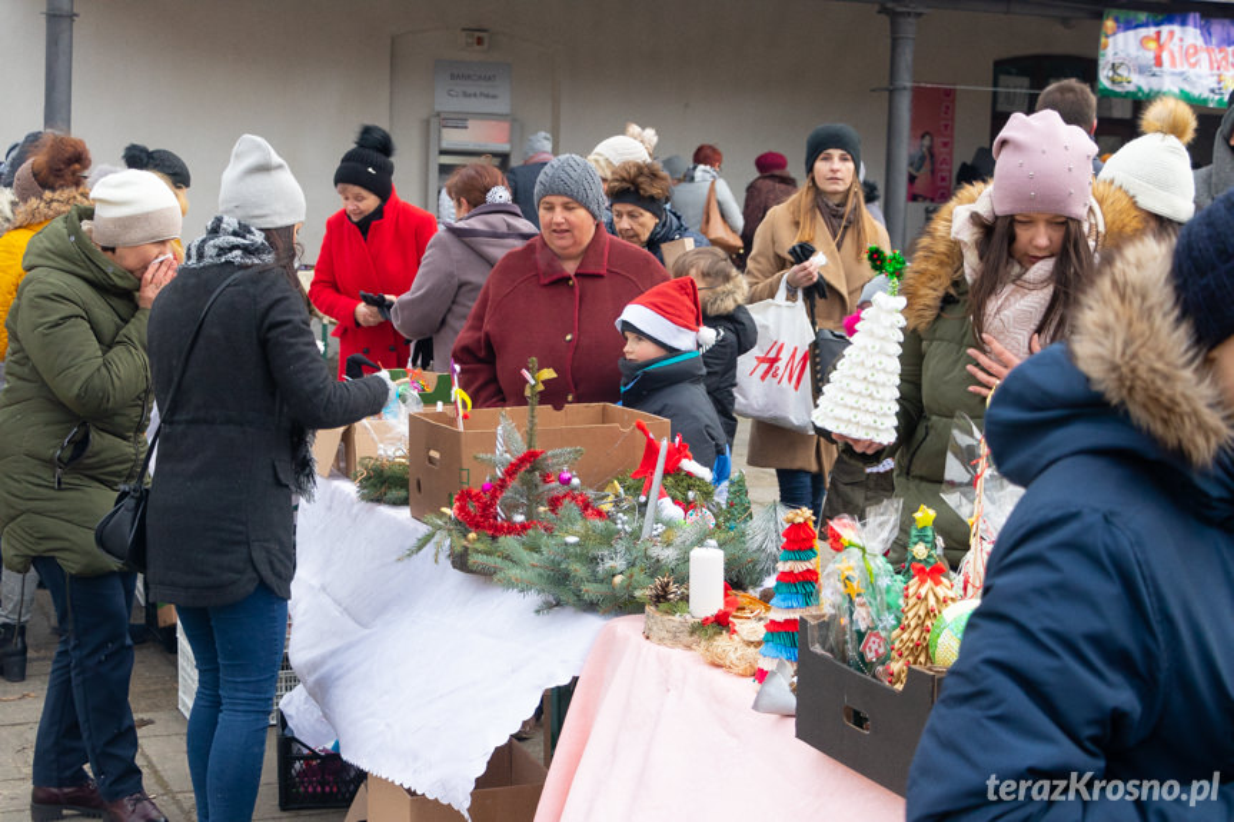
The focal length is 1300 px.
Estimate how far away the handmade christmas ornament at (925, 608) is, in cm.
192.5
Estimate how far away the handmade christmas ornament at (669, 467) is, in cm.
319.5
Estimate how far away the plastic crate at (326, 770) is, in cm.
405.1
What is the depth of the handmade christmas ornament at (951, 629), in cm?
185.9
